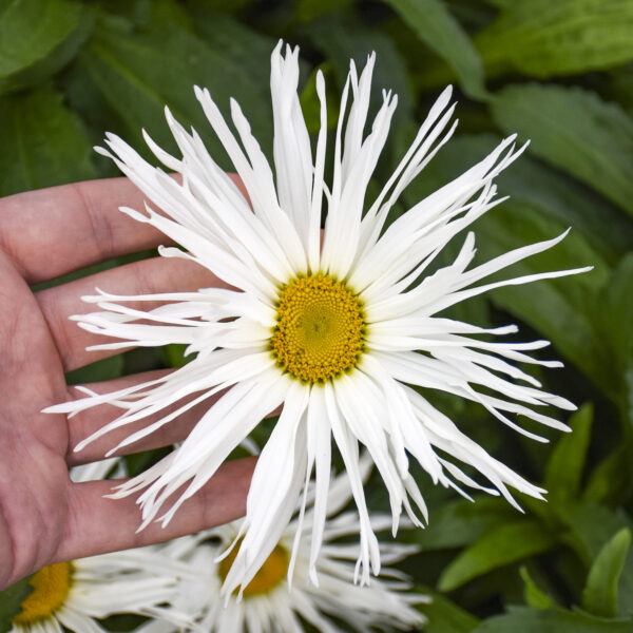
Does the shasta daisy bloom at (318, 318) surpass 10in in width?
no
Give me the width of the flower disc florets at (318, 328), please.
~0.9in
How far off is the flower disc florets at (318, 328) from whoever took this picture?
~11.9in
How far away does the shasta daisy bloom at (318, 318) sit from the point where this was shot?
~12.1in
